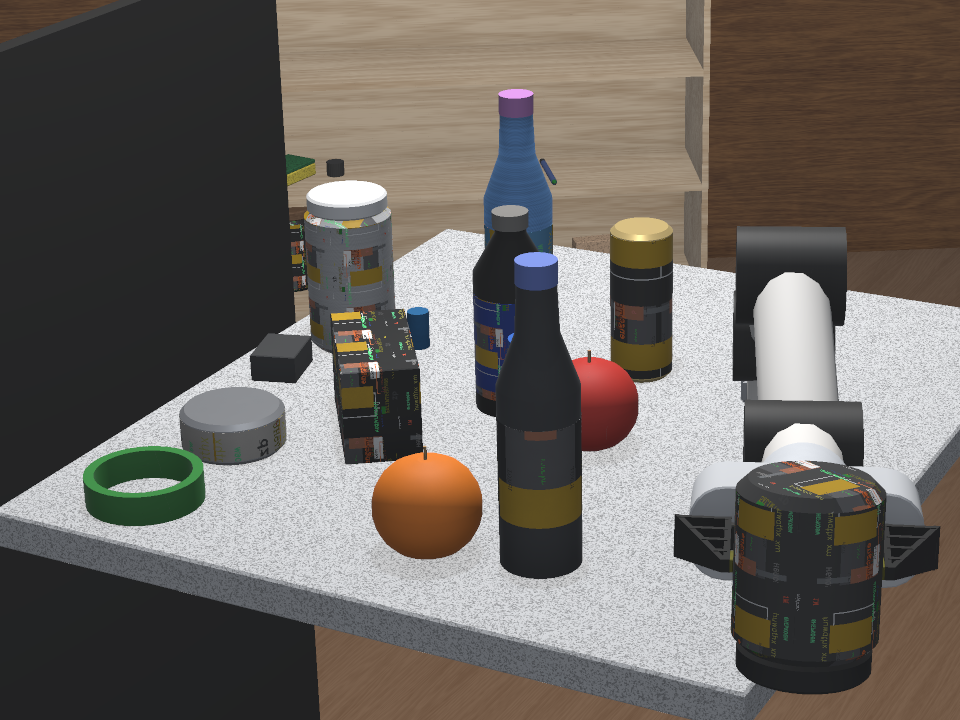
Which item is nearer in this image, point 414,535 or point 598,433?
point 414,535

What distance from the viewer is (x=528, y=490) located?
1.575 m

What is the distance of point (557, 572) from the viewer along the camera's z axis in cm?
160.1

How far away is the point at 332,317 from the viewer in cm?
186.6

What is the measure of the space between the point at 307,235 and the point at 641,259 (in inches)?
11.92

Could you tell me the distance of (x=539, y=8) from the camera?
11.711 ft

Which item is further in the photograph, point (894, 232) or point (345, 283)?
point (894, 232)

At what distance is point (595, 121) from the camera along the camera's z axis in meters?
3.646

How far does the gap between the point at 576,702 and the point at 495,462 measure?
142.6cm

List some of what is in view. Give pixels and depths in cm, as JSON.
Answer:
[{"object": "cylinder", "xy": [419, 327], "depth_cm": 199.6}, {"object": "block", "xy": [281, 358], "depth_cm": 193.4}]

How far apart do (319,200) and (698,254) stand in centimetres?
167.8

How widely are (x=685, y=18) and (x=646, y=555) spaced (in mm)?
2085

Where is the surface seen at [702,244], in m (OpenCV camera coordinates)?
(0.349, -0.181, 3.523)

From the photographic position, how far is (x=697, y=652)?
149.9 cm

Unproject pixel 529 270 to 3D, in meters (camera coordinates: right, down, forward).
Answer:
(0.034, -0.061, 1.528)

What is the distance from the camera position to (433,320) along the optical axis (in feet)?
6.791

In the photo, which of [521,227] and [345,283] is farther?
[345,283]

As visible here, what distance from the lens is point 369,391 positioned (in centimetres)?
176.4
